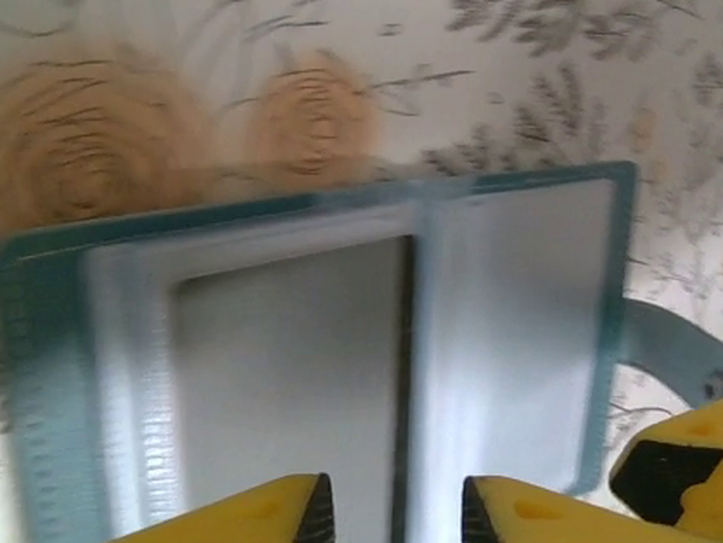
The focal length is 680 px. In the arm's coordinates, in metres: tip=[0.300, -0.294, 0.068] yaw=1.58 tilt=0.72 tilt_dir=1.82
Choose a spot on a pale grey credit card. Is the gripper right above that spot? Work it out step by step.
Pale grey credit card: at (294, 396)
Going straight down, the gripper lands at: (250, 397)
Gap right in the image ≈ 0.009 m
Gap up in the image ≈ -0.003 m
Image right, in the arm's axes = (cos(yaw), sin(yaw)) = (cos(1.58), sin(1.58)) = (-0.009, 1.000)
Image up, in the arm's axes = (-sin(yaw), cos(yaw)) = (-1.000, -0.009)
Move = gap right · image right + gap up · image up = 0.009 · (-0.009, 1.000) + (-0.003) · (-1.000, -0.009) = (0.003, 0.009) m
Target = tip + move = (0.300, -0.294) + (0.003, 0.009) = (0.303, -0.285) m
Length of the move = √(0.003² + 0.009²) = 0.009 m
Lined up (within 0.02 m)? 0.009 < 0.02, so yes
